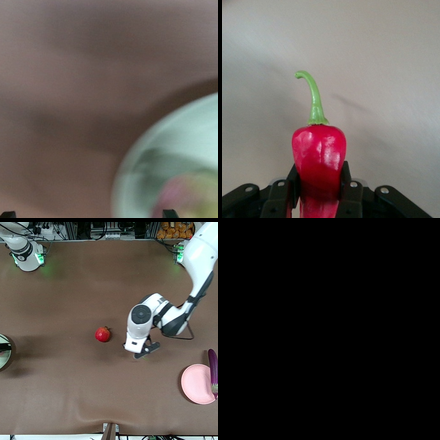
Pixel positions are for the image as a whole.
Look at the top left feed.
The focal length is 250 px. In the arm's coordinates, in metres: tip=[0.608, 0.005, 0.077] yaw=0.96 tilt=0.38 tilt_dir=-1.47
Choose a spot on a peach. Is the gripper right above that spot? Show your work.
Peach: pixel (206, 217)
Where the gripper would land: (116, 161)
Offset right in the picture ~ 0.076 m
Offset up in the picture ~ -0.007 m
Picture right, in the arm's axes = (cos(yaw), sin(yaw)) = (cos(0.96), sin(0.96)) = (0.574, 0.819)
Picture up, in the arm's axes = (-sin(yaw), cos(yaw)) = (-0.819, 0.574)
Move = offset right * picture right + offset up * picture up = 0.076 * (0.574, 0.819) + (-0.007) * (-0.819, 0.574) = (0.049, 0.058) m
New position = tip + move = (0.608, 0.005) + (0.049, 0.058) = (0.657, 0.063) m
Length of the move = sqrt(0.049**2 + 0.058**2) = 0.076 m
Lined up (within 0.02 m)? 0.076 >= 0.02, so no
